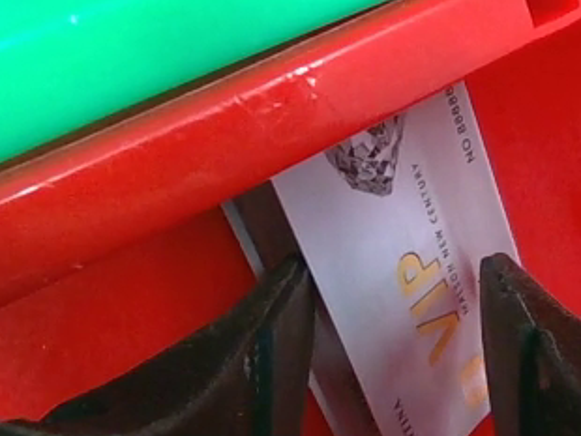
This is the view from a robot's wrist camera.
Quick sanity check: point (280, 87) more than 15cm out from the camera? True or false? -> False.
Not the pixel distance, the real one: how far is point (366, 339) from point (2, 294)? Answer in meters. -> 0.091m.
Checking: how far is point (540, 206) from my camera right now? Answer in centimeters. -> 15.1cm.
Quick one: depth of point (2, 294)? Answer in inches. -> 2.6in.
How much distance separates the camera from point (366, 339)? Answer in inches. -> 5.8in.
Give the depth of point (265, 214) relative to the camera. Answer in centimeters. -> 14.9cm.
